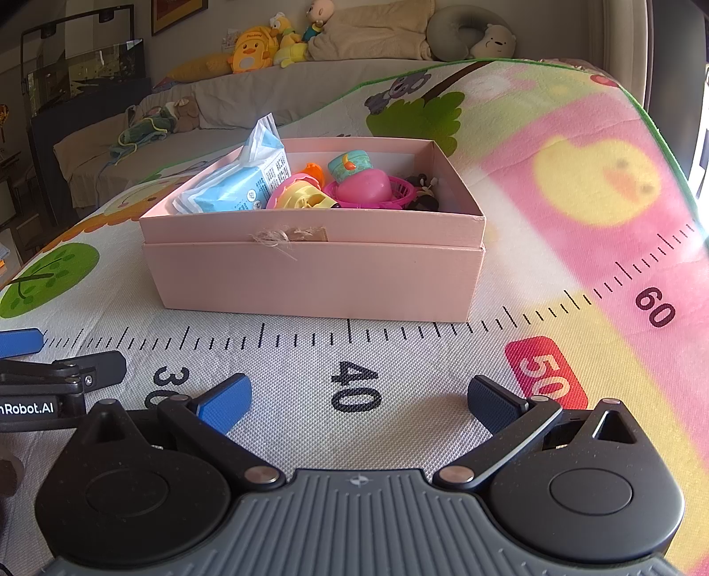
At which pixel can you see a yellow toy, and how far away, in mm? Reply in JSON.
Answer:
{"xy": [305, 196], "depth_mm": 239}

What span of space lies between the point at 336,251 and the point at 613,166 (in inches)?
10.58

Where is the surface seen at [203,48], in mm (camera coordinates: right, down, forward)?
(-956, -1522, 1418)

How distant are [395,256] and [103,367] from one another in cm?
17.0

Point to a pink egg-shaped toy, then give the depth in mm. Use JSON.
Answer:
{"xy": [364, 186], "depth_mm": 271}

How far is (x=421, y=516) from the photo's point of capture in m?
0.04

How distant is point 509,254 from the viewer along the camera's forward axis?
240 mm

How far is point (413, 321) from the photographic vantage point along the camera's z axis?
19.1 cm

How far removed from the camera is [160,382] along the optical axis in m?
0.15

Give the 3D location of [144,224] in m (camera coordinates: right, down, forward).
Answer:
(-0.128, -0.043, 0.163)

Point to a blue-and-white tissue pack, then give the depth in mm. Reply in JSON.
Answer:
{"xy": [241, 184], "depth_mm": 220}

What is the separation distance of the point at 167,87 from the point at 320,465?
2198 mm

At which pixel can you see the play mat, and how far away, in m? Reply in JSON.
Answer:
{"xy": [398, 425], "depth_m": 0.140}

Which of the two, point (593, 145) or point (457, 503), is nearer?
point (457, 503)

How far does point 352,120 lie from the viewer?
0.60 meters

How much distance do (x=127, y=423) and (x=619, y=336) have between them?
0.24 m

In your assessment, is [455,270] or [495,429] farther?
[455,270]

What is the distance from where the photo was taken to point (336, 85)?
1037mm

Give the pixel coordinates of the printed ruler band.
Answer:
[398,330]

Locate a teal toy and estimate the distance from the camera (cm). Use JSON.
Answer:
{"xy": [352, 165], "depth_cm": 27.4}

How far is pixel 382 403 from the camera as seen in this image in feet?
0.49

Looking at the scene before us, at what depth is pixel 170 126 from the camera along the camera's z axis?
130.5cm
